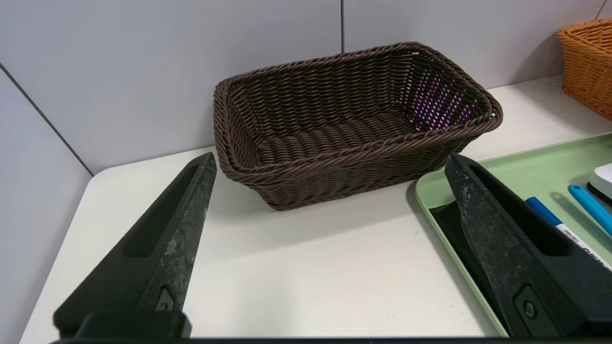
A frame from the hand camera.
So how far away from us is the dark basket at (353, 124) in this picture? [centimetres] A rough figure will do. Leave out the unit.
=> 46
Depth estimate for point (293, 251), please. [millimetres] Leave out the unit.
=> 335
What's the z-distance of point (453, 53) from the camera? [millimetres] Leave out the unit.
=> 460
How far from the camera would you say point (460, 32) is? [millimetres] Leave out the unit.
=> 439
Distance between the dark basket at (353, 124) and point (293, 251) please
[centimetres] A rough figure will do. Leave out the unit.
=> 22
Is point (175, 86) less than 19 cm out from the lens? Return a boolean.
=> false
